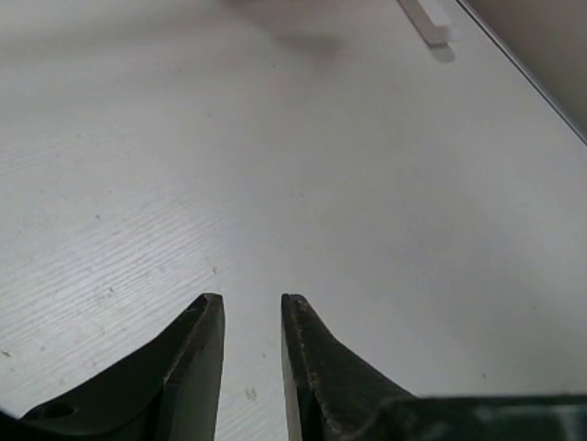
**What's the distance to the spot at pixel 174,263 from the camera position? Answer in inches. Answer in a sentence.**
The spot at pixel 174,263 sits 14.3 inches from the camera.

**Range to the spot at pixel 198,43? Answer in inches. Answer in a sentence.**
Relative to the camera, the spot at pixel 198,43 sits at a depth of 18.4 inches.

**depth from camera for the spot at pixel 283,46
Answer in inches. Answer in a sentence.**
Seen from the camera, the spot at pixel 283,46 lies at a depth of 19.9 inches.

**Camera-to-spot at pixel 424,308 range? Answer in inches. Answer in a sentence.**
The spot at pixel 424,308 lies at roughly 16.6 inches from the camera.

